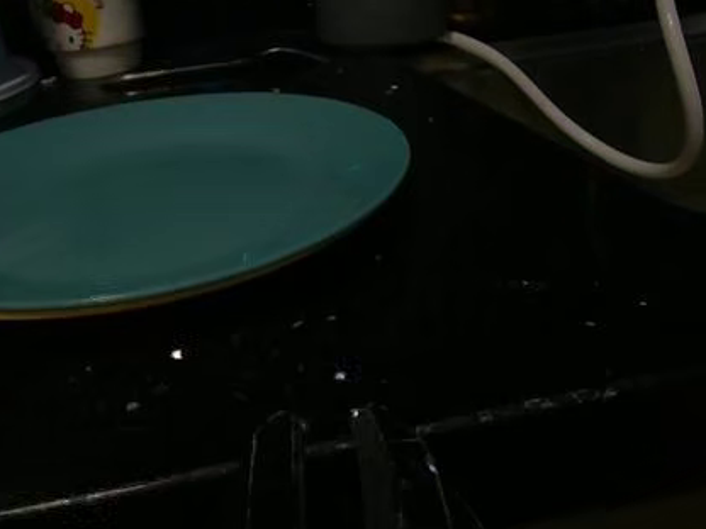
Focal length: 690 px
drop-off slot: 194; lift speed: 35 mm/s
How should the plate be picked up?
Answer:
Grip the rim gently and keep it level
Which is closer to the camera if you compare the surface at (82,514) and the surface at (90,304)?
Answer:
the surface at (82,514)
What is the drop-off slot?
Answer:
Slot 194
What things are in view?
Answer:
Plate, patterned cup, white cord, dark countertop, gripper fingers
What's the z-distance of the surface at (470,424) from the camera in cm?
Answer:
17.1 cm
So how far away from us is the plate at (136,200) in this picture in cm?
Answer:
29.7 cm
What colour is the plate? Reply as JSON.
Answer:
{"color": "teal"}
